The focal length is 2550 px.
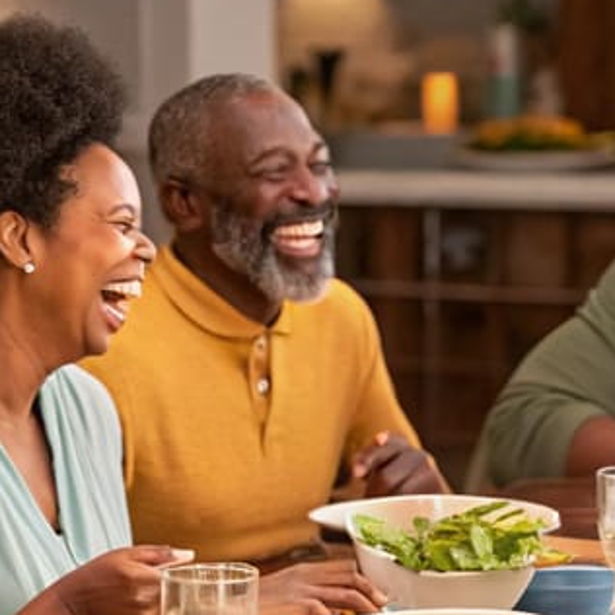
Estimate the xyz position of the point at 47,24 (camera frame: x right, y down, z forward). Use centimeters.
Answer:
(-31, -33, 299)

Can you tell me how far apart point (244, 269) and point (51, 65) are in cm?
67

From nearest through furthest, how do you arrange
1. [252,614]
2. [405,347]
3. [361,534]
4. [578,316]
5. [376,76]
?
[252,614]
[361,534]
[578,316]
[405,347]
[376,76]

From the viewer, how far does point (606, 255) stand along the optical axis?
645cm

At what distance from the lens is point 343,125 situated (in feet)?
28.9

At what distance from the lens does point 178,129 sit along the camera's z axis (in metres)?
3.56

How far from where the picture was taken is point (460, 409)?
6764 millimetres

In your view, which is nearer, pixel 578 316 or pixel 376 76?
pixel 578 316

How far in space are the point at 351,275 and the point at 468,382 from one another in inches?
18.4

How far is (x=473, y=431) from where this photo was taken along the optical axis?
6760 millimetres

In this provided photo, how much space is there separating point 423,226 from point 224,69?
39.4 inches

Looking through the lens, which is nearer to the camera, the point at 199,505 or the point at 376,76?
the point at 199,505

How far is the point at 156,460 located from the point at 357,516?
751 mm

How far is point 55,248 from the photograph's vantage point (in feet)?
9.36

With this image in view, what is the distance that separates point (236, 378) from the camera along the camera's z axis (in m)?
3.51

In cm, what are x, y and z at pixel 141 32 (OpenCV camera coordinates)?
(-39, -65, 599)

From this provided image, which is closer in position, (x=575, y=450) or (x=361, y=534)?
(x=361, y=534)

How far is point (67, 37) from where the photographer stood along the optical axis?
2967mm

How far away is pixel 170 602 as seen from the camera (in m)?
2.16

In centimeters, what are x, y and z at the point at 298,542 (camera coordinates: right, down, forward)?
(-1, 32, 349)

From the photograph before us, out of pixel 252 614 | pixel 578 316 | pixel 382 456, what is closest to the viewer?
pixel 252 614

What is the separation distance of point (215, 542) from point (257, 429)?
170 mm

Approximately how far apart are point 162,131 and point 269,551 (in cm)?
62
